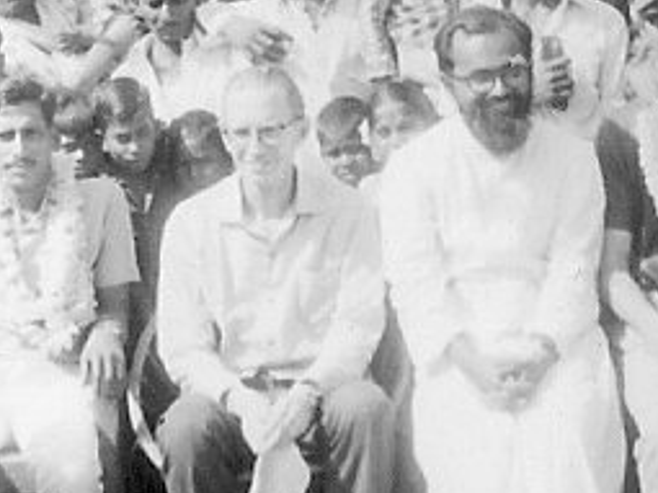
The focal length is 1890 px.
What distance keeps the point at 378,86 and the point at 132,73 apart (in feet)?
1.78

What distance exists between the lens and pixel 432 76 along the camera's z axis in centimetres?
420

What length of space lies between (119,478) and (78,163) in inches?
27.1

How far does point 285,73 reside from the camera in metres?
4.16

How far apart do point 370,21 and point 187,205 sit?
0.59 m

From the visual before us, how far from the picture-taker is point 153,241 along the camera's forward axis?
4089 mm

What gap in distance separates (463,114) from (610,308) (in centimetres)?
52

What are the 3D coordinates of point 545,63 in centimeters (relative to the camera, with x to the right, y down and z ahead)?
(47, -40, 417)

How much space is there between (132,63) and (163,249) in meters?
0.43

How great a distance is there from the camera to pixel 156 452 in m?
4.01

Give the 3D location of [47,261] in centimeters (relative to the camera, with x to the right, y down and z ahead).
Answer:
(-60, 3, 402)

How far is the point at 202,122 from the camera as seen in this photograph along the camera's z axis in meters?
4.13

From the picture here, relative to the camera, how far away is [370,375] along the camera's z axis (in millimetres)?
4030

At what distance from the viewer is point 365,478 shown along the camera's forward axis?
12.9 ft

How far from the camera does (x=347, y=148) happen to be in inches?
163

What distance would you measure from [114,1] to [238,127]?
42 cm

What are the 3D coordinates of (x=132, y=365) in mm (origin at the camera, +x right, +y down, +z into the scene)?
(-426, 257, 4077)

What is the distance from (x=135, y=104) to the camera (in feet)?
13.5
